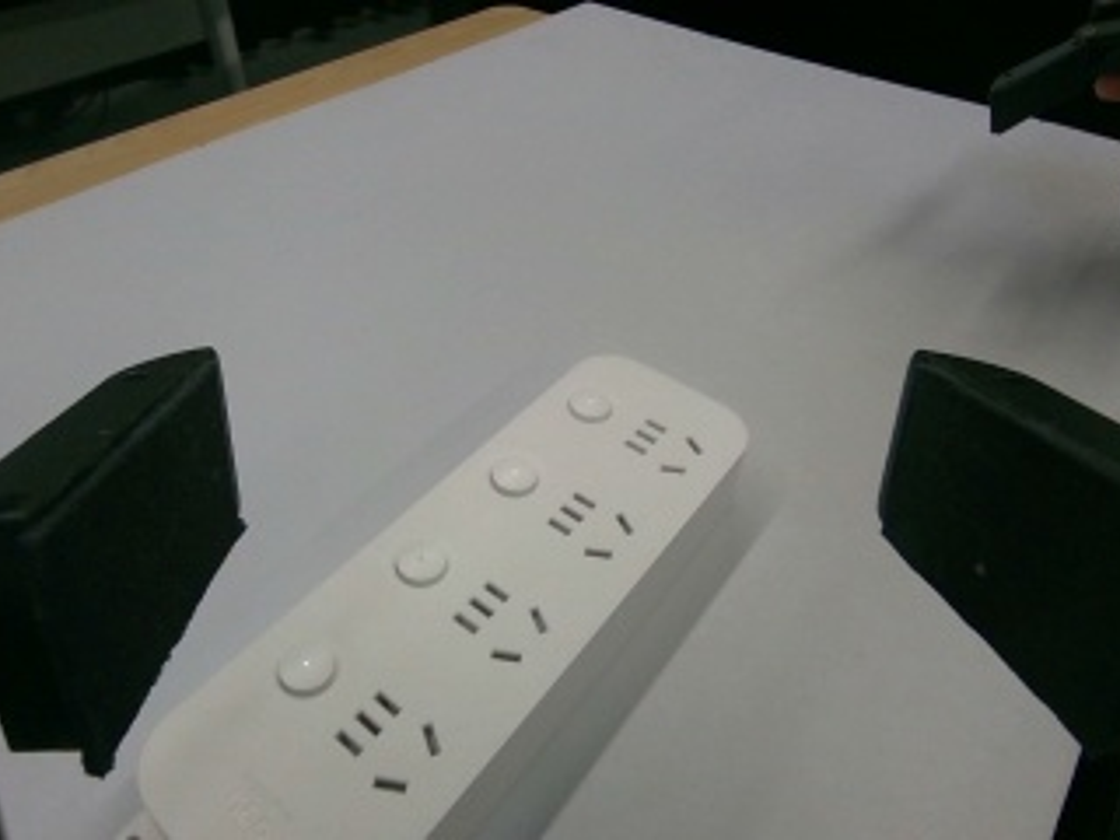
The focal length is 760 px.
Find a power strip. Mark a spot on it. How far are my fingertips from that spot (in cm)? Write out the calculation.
Where the fingertips would meet: pixel (572, 434), depth ~ 11.2 cm
Power strip: pixel (397, 722), depth ~ 18.4 cm
Forward = object depth - fingertip depth = 18.4 - 11.2 = 7.2 cm
Right of the fingertips ~ -3.6 cm
Down from the fingertips ~ 7.2 cm
Total distance = sqrt(forward**2 + right**2 + down**2) = sqrt(7.2**2 + (-3.6)**2 + 7.2**2) = 10.8 cm
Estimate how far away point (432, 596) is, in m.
0.21
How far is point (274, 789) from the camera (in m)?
0.17
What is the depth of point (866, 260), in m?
0.39
